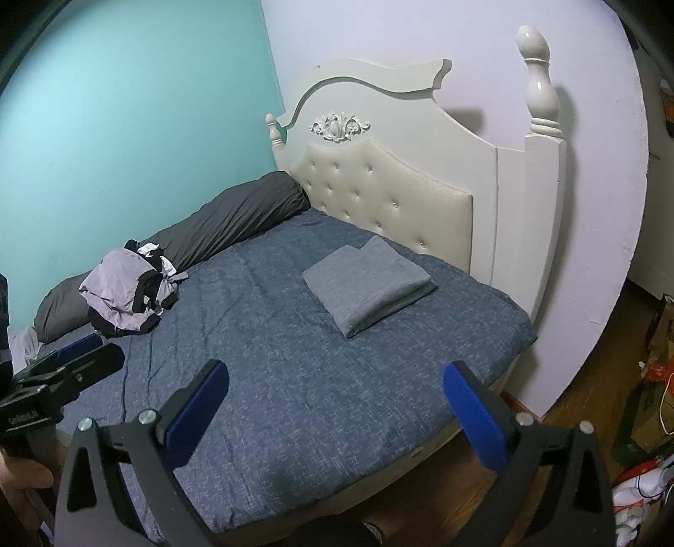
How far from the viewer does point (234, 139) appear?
1224mm

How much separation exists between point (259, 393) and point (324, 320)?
22.5 cm

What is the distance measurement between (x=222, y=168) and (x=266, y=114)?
41.5 centimetres

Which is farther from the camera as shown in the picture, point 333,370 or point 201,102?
point 201,102

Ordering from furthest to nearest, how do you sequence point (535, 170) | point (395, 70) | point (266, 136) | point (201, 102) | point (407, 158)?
point (266, 136) → point (201, 102) → point (407, 158) → point (395, 70) → point (535, 170)

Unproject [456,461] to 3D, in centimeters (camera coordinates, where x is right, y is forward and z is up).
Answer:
(39.9, 64.6, -57.7)

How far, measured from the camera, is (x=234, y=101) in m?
1.103

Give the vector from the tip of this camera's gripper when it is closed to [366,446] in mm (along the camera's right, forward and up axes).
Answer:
(44, 207, -204)

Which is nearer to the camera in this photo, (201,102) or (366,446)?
(366,446)

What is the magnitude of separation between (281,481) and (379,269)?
494 mm

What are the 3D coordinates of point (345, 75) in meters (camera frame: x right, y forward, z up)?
(0.025, 0.562, 0.618)

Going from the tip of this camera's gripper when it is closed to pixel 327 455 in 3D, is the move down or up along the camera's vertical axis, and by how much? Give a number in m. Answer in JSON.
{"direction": "down", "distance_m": 0.219}

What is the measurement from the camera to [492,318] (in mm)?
452

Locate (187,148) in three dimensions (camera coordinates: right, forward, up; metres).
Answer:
(-0.833, 1.105, 0.777)

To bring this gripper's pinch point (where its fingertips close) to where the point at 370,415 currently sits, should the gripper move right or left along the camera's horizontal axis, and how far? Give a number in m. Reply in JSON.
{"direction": "right", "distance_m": 0.052}

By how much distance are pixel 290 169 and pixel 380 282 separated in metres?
0.989

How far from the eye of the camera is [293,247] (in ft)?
3.222

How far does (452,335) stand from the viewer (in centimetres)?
45.4

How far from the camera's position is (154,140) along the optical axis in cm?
97.9

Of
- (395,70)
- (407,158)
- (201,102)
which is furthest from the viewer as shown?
(201,102)

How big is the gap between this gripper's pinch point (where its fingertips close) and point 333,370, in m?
0.367

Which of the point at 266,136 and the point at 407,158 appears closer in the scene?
the point at 407,158

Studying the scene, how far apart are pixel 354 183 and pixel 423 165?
0.313 meters

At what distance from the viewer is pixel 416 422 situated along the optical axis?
0.352 meters

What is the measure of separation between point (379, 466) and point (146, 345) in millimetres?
787

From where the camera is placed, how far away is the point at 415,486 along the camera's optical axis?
0.618 metres

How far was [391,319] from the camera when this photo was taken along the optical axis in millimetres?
536
